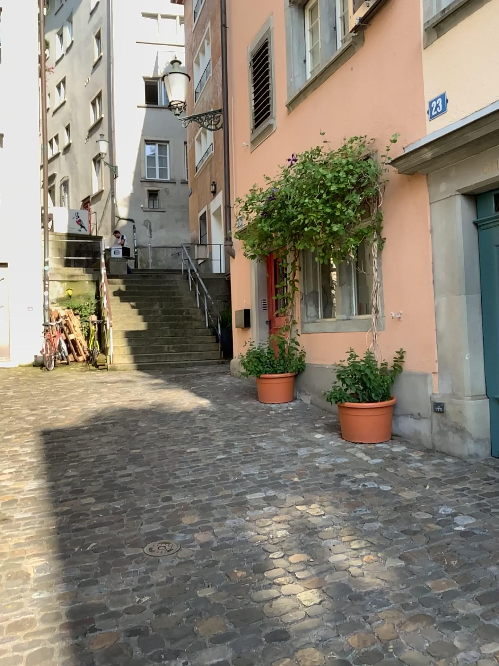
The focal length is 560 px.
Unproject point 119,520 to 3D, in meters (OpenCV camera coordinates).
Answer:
(-0.77, 1.11, 3.28)

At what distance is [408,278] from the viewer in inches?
188

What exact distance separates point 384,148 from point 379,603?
12.4 feet

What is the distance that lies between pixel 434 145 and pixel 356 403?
6.98 ft

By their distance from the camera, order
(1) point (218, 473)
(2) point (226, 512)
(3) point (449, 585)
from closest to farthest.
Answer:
(3) point (449, 585) < (2) point (226, 512) < (1) point (218, 473)

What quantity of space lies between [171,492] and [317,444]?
155 cm

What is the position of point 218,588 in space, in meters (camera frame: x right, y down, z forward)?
(-0.14, 1.14, 2.48)

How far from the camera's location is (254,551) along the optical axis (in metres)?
2.82

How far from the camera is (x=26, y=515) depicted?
3434 millimetres

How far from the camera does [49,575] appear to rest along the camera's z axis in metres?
2.66

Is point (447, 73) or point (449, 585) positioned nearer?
point (449, 585)

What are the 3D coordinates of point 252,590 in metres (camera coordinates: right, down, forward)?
(0.01, 1.14, 2.45)

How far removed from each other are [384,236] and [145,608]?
3.69 metres

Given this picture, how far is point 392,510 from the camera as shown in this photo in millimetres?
3289

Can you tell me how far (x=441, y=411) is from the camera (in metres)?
4.47

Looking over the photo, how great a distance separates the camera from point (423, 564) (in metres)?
2.62

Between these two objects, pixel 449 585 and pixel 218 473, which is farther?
pixel 218 473

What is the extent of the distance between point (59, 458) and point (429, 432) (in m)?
3.05

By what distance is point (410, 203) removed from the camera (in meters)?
4.69

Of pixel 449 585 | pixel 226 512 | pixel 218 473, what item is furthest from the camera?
pixel 218 473

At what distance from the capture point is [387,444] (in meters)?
4.73

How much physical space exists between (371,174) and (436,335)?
1.52m

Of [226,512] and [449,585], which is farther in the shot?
[226,512]
